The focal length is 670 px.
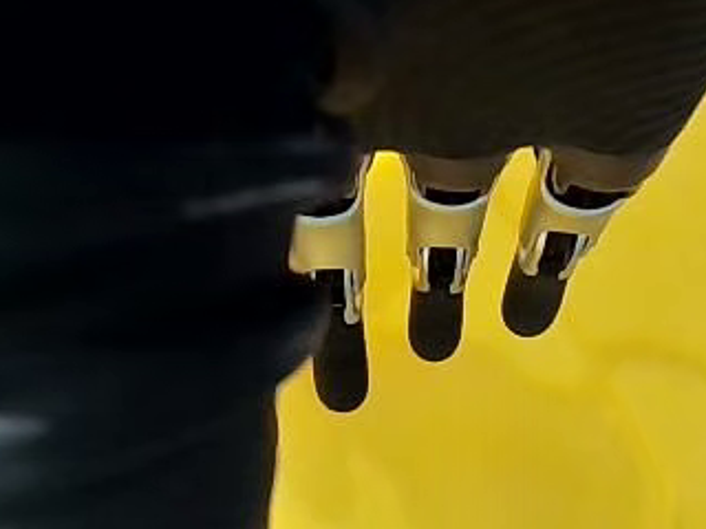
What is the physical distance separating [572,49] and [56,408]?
0.05 meters

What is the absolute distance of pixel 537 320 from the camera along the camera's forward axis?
15.1 centimetres

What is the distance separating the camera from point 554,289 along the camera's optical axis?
0.468 ft

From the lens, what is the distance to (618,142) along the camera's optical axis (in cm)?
8.0

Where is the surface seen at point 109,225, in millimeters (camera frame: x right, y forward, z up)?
(-17, 49, 2)

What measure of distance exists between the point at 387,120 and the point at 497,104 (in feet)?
0.04

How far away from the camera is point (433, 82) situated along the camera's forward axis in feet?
0.23

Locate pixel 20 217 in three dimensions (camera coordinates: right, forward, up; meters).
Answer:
(-0.021, 0.046, 0.003)

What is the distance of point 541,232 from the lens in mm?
130

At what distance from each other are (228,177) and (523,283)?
3.85 inches

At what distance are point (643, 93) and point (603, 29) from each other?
1.2cm

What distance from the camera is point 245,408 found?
2.36 inches

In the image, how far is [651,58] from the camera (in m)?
0.07

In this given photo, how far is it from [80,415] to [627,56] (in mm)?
58

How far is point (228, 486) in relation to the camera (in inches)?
2.34

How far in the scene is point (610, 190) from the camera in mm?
105

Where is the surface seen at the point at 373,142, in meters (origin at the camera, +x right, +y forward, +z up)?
(0.003, 0.081, 0.014)
